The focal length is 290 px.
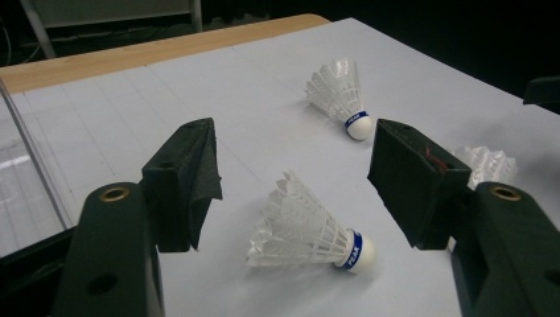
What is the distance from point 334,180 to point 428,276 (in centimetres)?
10.0

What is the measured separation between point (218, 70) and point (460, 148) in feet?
0.902

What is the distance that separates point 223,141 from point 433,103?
274 mm

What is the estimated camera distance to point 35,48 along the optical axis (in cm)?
131.6

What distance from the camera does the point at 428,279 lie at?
198 millimetres

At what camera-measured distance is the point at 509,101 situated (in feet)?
1.302

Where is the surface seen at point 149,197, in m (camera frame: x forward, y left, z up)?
(0.075, 0.034, -0.010)

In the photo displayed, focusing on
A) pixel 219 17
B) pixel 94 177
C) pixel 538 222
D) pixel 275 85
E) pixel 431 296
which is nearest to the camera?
pixel 538 222

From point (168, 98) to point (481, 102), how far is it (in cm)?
39.8

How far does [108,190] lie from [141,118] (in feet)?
0.740

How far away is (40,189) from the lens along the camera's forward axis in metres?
0.206

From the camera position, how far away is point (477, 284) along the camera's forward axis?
6.5cm

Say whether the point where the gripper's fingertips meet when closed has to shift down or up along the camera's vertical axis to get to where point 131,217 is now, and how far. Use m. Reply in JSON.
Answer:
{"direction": "down", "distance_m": 0.018}

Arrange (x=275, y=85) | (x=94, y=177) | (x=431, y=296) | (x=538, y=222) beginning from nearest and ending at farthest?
(x=538, y=222), (x=431, y=296), (x=94, y=177), (x=275, y=85)

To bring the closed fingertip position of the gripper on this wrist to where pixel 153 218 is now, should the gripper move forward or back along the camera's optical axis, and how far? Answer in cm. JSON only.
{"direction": "back", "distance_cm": 3.4}

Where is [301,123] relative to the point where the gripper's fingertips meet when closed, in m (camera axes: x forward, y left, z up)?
(0.195, -0.018, 0.033)

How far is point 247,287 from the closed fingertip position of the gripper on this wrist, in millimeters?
112

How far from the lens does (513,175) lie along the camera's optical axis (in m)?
0.211

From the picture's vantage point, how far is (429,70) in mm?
432

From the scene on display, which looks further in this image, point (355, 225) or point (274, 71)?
point (274, 71)

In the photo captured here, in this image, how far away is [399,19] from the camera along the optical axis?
0.680 m

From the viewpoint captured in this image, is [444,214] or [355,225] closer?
[444,214]

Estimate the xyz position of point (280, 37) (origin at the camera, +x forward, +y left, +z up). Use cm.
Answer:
(44.9, 0.0, 19.1)

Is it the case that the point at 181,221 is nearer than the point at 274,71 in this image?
Yes

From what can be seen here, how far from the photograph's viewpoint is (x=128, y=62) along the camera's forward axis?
37.2 centimetres

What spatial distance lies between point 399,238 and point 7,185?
0.291 meters

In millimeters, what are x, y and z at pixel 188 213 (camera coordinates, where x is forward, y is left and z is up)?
(79, 26, -15)
